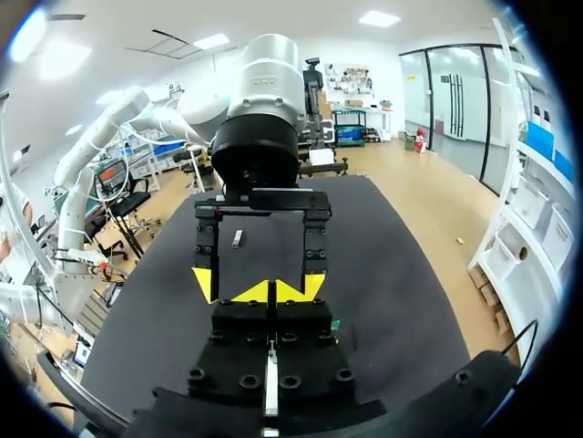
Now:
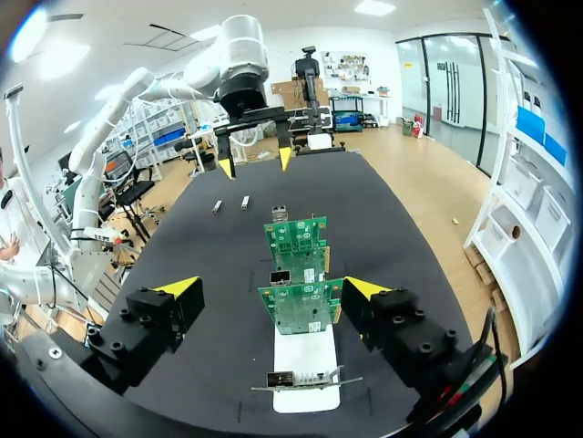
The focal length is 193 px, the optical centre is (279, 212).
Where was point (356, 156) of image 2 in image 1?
[365, 181]
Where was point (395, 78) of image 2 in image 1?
[398, 92]
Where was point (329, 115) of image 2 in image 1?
[331, 129]
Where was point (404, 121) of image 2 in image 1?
[407, 136]
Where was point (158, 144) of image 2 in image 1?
[158, 153]
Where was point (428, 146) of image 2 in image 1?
[430, 161]
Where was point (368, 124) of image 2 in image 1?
[370, 139]
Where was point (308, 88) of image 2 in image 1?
[311, 102]
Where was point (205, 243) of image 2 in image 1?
[191, 287]
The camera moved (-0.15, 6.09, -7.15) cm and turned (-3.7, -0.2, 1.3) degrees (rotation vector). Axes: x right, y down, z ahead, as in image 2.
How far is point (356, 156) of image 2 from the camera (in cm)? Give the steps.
Match in image 1: (365, 181)
Lens distortion: too large to triangulate
Depth ≈ 64.9 cm
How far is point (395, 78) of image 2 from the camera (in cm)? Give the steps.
Match in image 1: (398, 92)
Lens distortion: too large to triangulate
Depth ≈ 286.0 cm
